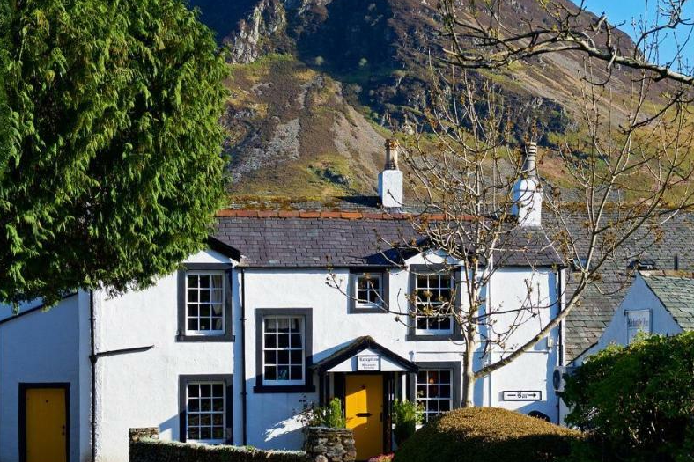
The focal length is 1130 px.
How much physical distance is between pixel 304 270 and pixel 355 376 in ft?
10.1

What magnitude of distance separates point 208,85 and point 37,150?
3.99 meters

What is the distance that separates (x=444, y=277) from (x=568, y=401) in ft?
66.0

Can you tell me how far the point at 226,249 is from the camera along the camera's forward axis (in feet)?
94.5

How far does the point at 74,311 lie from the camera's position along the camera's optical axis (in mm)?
30459

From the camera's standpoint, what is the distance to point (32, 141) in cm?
1445

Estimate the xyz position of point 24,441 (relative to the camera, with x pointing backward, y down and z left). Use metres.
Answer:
(-30.86, 5.70, 8.74)

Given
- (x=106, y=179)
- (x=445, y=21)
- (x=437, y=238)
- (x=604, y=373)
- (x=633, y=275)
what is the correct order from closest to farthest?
(x=445, y=21) < (x=604, y=373) < (x=106, y=179) < (x=437, y=238) < (x=633, y=275)

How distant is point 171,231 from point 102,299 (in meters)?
11.1

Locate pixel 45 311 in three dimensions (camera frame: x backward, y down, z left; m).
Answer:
(-30.30, 2.16, 8.03)

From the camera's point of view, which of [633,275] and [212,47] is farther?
[633,275]

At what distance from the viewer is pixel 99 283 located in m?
20.3

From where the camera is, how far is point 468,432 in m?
10.9

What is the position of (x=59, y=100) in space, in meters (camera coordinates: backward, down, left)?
(-14.63, -1.68, 3.70)

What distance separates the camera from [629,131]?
1536 cm

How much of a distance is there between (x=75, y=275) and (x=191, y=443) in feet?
28.4

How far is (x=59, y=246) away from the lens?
16.2 meters

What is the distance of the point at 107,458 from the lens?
28567 mm

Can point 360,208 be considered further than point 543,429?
Yes

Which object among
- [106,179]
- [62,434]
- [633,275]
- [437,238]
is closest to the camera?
[106,179]

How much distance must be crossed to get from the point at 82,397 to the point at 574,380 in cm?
2078

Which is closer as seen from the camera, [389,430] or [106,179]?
[106,179]

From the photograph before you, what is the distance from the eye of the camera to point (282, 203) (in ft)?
104
